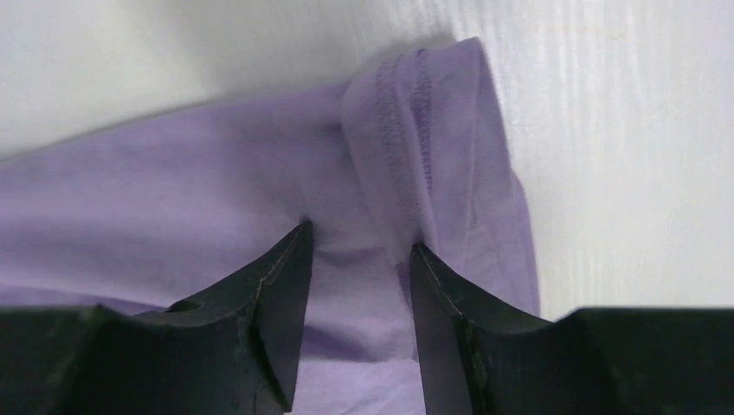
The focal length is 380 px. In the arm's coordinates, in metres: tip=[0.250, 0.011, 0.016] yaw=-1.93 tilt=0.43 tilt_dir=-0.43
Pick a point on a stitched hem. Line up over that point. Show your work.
Stitched hem: at (402, 112)
Spot straight below the gripper: (361, 248)
Offset right in the picture ≈ 0.013 m
Offset up in the picture ≈ 0.056 m
Picture right, in the arm's axes = (cos(yaw), sin(yaw)) = (cos(-1.93), sin(-1.93)) = (-0.352, -0.936)
Picture up, in the arm's axes = (-sin(yaw), cos(yaw)) = (0.936, -0.352)
Move = offset right × picture right + offset up × picture up = 0.013 × (-0.352, -0.936) + 0.056 × (0.936, -0.352) = (0.048, -0.032) m
Goal = tip + move = (0.250, 0.011) + (0.048, -0.032) = (0.298, -0.021) m
Length of the move = √(0.048² + (-0.032)²) = 0.058 m
Lined up before moving (within 0.02 m)? 0.058 ≥ 0.02, so no
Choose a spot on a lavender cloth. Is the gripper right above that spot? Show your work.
Lavender cloth: at (216, 181)
Spot straight below the gripper: (361, 248)
Offset right in the picture ≈ -0.055 m
Offset up in the picture ≈ 0.029 m
Picture right, in the arm's axes = (cos(yaw), sin(yaw)) = (cos(-1.93), sin(-1.93)) = (-0.352, -0.936)
Picture up, in the arm's axes = (-sin(yaw), cos(yaw)) = (0.936, -0.352)
Move = offset right × picture right + offset up × picture up = -0.055 × (-0.352, -0.936) + 0.029 × (0.936, -0.352) = (0.047, 0.041) m
Goal = tip + move = (0.250, 0.011) + (0.047, 0.041) = (0.297, 0.052) m
Length of the move = √(0.047² + 0.041²) = 0.062 m
Lined up (within 0.02 m)? 0.062 ≥ 0.02, so no
